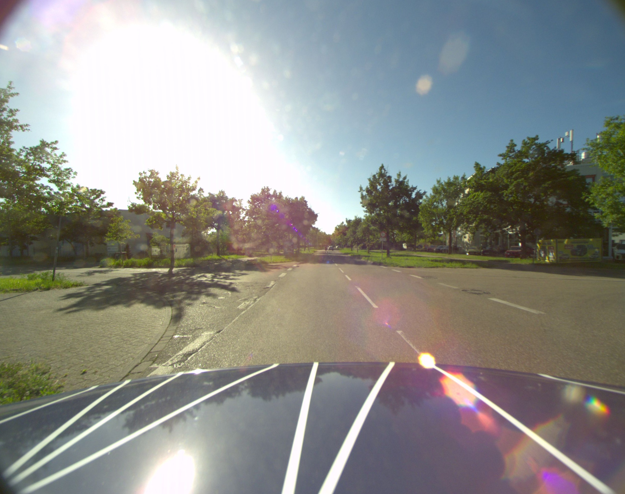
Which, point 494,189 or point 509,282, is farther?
point 494,189

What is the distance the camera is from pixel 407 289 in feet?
28.5

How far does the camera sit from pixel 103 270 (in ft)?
60.3

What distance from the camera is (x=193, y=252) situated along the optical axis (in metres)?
30.4

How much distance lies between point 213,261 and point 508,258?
31.2 m

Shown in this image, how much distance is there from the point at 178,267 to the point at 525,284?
22.2 metres

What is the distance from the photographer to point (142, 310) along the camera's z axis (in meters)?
6.42

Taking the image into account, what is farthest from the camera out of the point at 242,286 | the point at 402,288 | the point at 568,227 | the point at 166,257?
the point at 166,257

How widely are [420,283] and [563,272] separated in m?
11.3

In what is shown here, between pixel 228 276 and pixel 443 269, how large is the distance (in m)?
14.5

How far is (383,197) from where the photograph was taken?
81.0 feet

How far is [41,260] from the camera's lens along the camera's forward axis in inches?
1123

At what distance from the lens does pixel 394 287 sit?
8900 mm

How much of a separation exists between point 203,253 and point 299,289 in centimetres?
2496

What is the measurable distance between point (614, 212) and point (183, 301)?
21.5m

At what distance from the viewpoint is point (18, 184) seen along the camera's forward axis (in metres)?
9.75

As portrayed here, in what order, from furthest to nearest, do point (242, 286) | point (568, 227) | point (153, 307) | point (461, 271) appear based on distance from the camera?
1. point (568, 227)
2. point (461, 271)
3. point (242, 286)
4. point (153, 307)

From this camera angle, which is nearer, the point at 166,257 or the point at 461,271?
the point at 461,271

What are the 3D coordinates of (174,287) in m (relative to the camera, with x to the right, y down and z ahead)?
(-5.91, 1.74, 9.74)

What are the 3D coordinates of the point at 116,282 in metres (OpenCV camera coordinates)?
(-9.86, 1.80, 11.47)

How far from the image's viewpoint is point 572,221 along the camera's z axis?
17.6 meters

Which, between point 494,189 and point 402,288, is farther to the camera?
point 494,189

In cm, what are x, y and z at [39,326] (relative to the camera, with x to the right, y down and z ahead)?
(-597, 175, 501)
